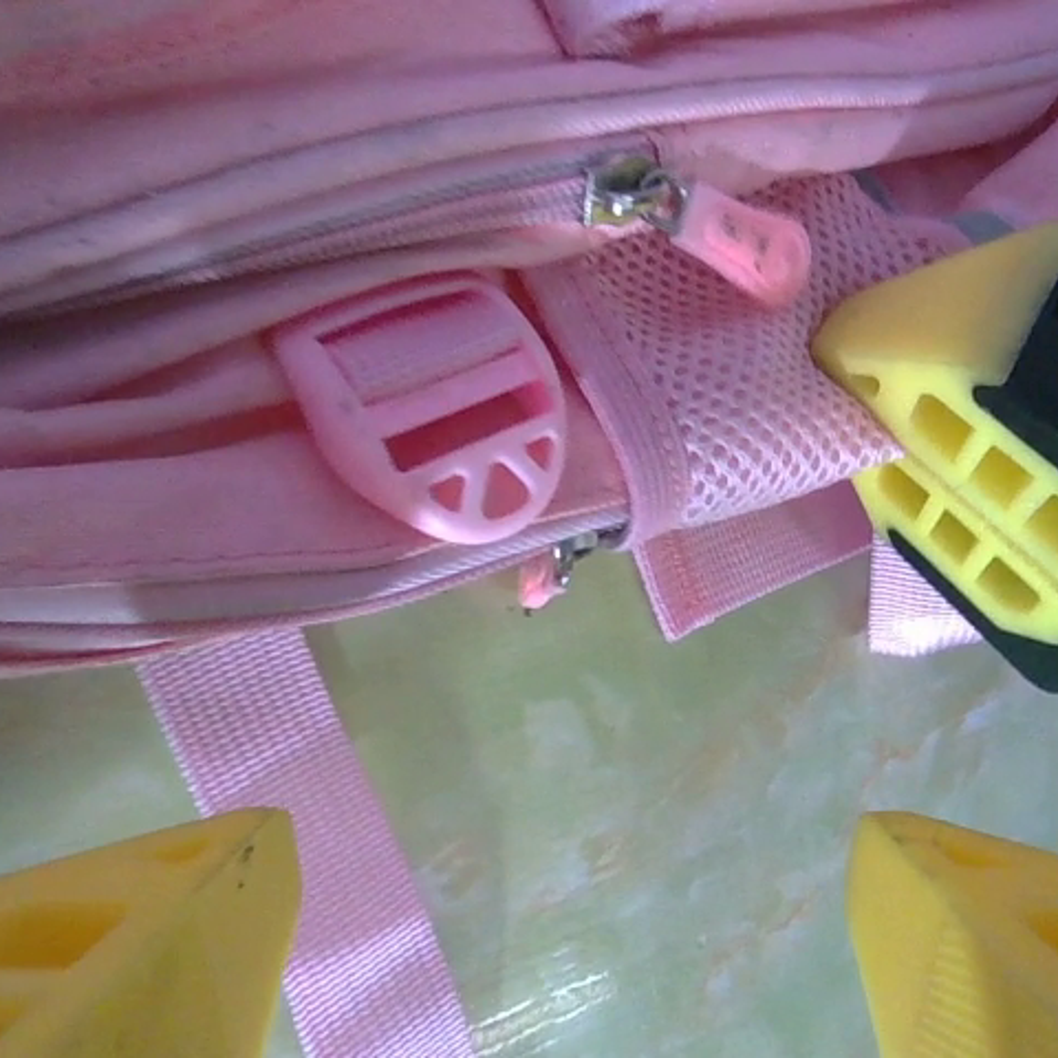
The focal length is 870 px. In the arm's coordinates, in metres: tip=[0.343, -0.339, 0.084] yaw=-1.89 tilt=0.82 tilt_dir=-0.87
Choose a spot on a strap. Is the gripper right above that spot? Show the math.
Strap: pixel (245, 715)
Going straight down, the gripper lands at: (391, 747)
Offset right in the picture ≈ -0.024 m
Offset up in the picture ≈ 0.007 m
Picture right, in the arm's axes = (cos(yaw), sin(yaw)) = (cos(-1.89), sin(-1.89)) = (-0.314, -0.949)
Picture up, in the arm's axes = (-sin(yaw), cos(yaw)) = (0.949, -0.314)
Move = offset right × picture right + offset up × picture up = -0.024 × (-0.314, -0.949) + 0.007 × (0.949, -0.314) = (0.014, 0.021) m
Goal = tip + move = (0.343, -0.339) + (0.014, 0.021) = (0.357, -0.318) m
Length of the move = √(0.014² + 0.021²) = 0.025 m
Lined up (within 0.02 m)? 0.025 ≥ 0.02, so no
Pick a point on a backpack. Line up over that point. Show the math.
Backpack: pixel (281, 318)
Going straight down, the gripper lands at: (391, 747)
Offset right in the picture ≈ -0.031 m
Offset up in the picture ≈ 0.057 m
Picture right, in the arm's axes = (cos(yaw), sin(yaw)) = (cos(-1.89), sin(-1.89)) = (-0.314, -0.949)
Picture up, in the arm's axes = (-sin(yaw), cos(yaw)) = (0.949, -0.314)
Move = offset right × picture right + offset up × picture up = -0.031 × (-0.314, -0.949) + 0.057 × (0.949, -0.314) = (0.064, 0.012) m
Goal = tip + move = (0.343, -0.339) + (0.064, 0.012) = (0.407, -0.327) m
Length of the move = √(0.064² + 0.012²) = 0.065 m
Lined up before moving (within 0.02 m)? 0.065 ≥ 0.02, so no
